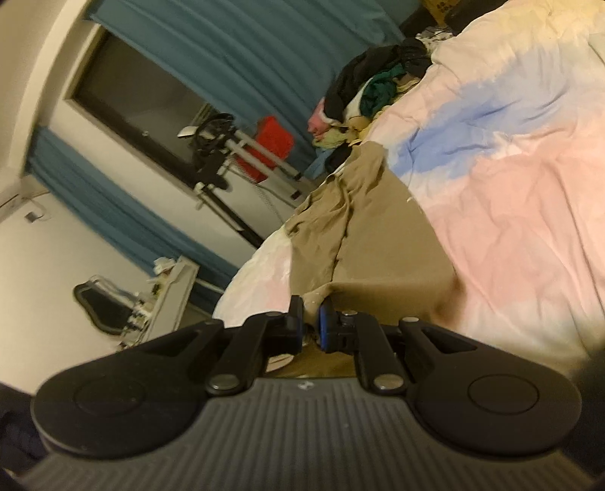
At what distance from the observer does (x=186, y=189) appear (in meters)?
1.896

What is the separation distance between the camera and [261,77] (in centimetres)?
144.4

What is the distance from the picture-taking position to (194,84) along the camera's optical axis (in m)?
1.358

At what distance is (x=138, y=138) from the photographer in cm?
172.5

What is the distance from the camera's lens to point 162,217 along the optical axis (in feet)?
6.320

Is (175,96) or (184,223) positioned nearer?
(175,96)

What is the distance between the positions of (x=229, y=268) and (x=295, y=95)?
1369mm

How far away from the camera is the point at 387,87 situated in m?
1.106

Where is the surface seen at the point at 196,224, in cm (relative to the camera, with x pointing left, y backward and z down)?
(83.5, -199.1, -7.5)

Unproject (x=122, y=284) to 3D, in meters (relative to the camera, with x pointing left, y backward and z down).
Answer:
(1.385, -1.748, 0.378)

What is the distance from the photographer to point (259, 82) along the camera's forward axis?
1.461 metres

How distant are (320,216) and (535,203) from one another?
1.344 ft

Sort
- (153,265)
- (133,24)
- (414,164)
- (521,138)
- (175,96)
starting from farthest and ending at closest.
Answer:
(153,265), (175,96), (133,24), (414,164), (521,138)

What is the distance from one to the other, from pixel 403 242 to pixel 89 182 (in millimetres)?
2203

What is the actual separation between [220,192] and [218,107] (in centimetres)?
61.9

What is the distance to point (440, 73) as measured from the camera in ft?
1.764

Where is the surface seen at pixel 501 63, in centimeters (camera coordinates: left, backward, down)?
(-39.2, -38.4, -34.7)

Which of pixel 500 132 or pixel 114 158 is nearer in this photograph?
pixel 500 132

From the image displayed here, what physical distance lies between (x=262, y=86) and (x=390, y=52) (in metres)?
0.770

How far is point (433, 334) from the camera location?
0.259 feet

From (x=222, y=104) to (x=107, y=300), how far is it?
4.922 ft

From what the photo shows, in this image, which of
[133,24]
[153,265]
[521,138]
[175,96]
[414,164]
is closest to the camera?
[521,138]
